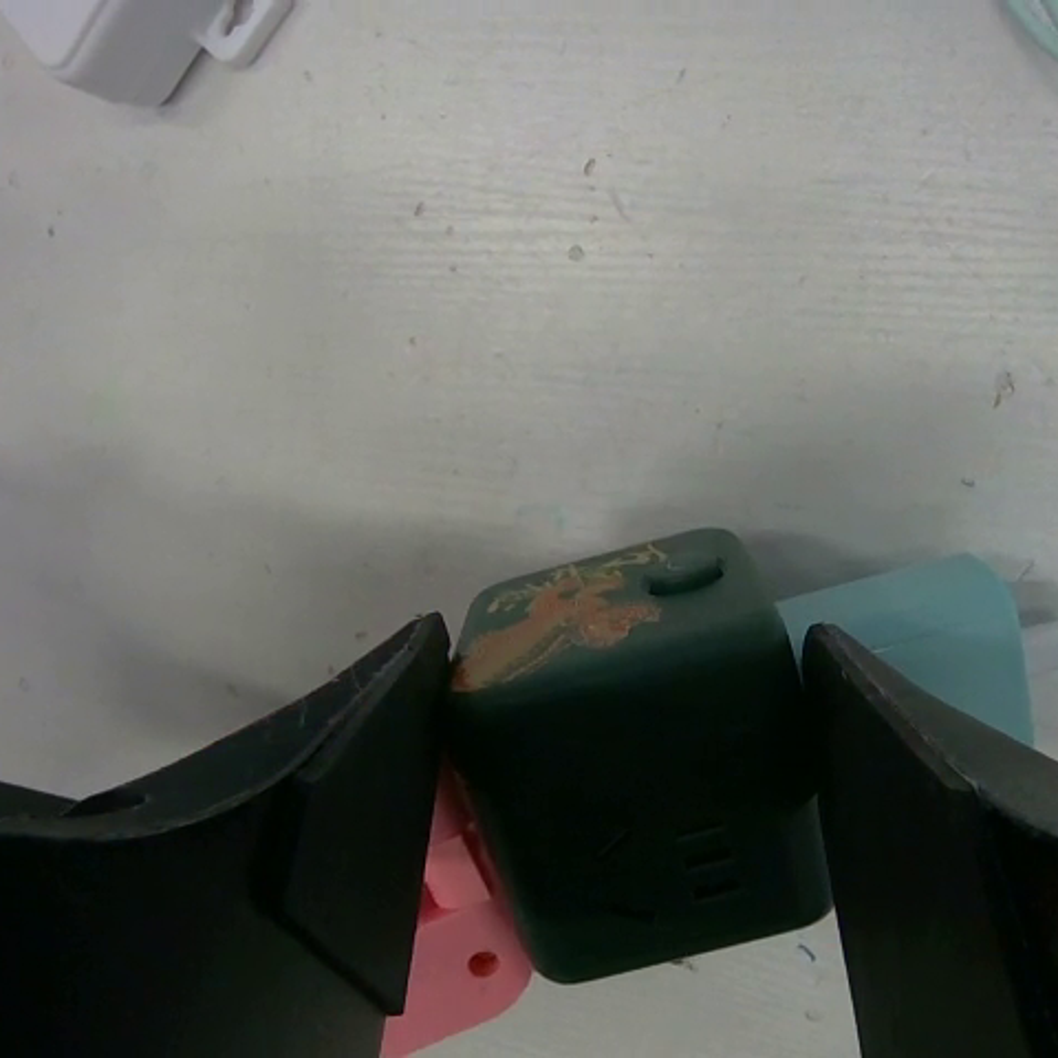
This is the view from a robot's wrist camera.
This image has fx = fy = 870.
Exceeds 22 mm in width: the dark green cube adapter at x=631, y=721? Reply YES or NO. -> YES
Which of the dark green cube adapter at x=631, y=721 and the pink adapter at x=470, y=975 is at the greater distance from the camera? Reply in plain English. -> It would be the pink adapter.
